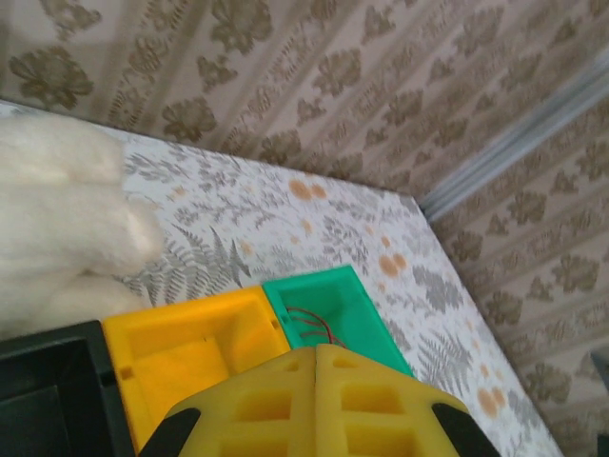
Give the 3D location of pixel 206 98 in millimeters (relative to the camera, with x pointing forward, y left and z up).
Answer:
(437, 119, 154)

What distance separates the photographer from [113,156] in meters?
0.230

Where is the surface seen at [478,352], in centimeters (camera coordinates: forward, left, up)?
(59.1, -27.4, -19.8)

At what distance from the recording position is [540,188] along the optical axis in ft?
2.223

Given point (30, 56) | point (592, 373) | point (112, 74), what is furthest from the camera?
point (592, 373)

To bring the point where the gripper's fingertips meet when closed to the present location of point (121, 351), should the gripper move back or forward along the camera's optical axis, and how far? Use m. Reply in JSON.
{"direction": "forward", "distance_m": 0.111}

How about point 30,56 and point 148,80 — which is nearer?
point 30,56

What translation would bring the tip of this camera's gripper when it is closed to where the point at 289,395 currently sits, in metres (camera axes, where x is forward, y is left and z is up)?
(-0.024, 0.005, 0.003)

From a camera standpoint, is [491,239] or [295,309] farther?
[491,239]

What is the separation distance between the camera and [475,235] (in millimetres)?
762

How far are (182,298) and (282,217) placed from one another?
7.49 inches

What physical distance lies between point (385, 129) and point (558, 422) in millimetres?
569

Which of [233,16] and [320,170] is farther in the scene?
[320,170]

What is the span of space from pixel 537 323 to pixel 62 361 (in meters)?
0.717

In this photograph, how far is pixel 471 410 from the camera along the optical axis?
1.623 ft

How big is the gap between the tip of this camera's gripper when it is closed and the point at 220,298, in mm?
185

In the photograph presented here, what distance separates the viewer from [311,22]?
400 millimetres

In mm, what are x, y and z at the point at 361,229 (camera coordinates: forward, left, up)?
(592, -85, -1)

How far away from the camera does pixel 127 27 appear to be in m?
0.346

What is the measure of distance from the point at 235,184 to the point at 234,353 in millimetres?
230

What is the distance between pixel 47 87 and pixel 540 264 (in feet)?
2.530

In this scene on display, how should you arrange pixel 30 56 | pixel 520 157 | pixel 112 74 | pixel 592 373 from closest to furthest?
1. pixel 30 56
2. pixel 112 74
3. pixel 592 373
4. pixel 520 157

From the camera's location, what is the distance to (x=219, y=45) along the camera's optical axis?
1.277 feet

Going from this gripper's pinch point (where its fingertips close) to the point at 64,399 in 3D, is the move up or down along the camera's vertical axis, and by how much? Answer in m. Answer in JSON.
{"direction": "down", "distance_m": 0.074}

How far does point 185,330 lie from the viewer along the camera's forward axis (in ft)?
0.868

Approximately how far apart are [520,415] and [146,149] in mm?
647

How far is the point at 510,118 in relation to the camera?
673 mm
